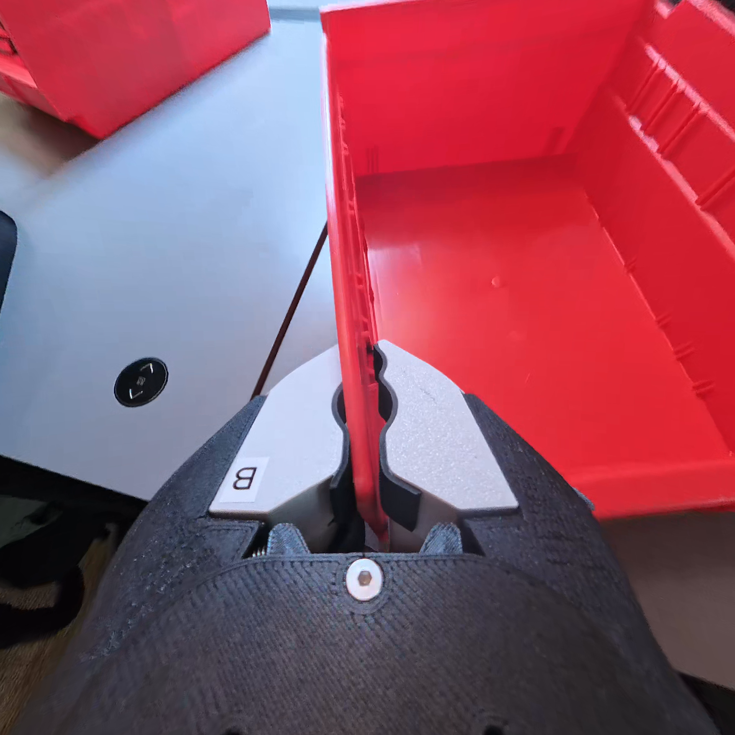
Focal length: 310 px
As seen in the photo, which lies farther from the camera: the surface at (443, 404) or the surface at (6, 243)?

Out of the surface at (443, 404) and the surface at (6, 243), the one further from the camera is the surface at (6, 243).

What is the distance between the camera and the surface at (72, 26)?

Along the camera's viewing axis, the surface at (72, 26) is 25.7 cm out.

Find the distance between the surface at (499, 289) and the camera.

From where the picture was taken, the surface at (499, 289) is about 21.3 cm away.

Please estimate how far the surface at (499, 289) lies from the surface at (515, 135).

The distance of the surface at (499, 289) from the surface at (515, 135) is about 13.9 cm.

